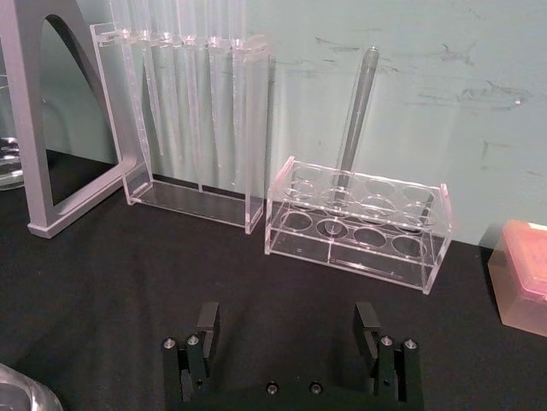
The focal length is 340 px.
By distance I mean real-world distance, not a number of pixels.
Please determine how far apart pixel 176,56 and pixel 496,32 are. Approx. 282 millimetres.
Which is the closer of the two, pixel 449,345 or pixel 176,56? Pixel 449,345.
How much distance lies between pixel 239,166 and pixel 475,148, point to point? Approx. 244 millimetres.
Looking at this photo, what's the depth of pixel 496,32? Approx. 259 millimetres.
How far into the scene is pixel 90,158, counting from the camera? Approx. 484 millimetres.
